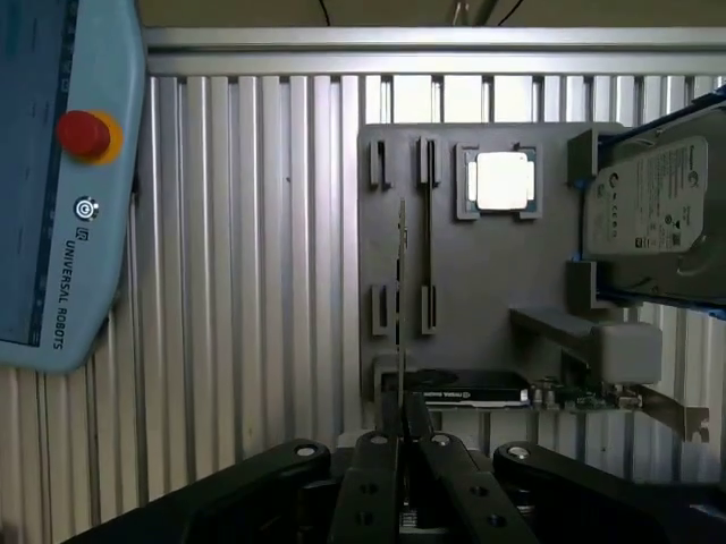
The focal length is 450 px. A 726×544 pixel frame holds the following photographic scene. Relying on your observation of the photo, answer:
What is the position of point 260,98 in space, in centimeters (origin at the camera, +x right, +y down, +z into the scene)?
(-8.0, -14.1, 35.0)

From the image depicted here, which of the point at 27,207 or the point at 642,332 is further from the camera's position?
the point at 27,207

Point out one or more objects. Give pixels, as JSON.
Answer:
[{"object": "ram", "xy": [403, 294]}]

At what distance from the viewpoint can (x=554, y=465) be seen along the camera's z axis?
0.095 m

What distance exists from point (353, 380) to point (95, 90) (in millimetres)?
280

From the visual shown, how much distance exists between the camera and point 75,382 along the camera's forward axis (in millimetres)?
356

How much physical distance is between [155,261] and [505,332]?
0.281m

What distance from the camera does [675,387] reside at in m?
0.359

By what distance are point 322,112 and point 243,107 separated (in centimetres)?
6.2

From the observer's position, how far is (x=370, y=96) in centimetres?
34.7

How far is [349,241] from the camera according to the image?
0.353m

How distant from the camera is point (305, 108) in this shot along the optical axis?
350mm

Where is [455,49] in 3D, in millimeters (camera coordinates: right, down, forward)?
(74, -180, 350)

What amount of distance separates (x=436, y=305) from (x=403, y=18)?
1087mm

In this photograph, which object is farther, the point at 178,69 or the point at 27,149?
the point at 178,69

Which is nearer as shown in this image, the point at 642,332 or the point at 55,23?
the point at 642,332

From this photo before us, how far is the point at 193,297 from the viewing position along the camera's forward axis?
353 mm

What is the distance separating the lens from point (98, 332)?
0.354 m
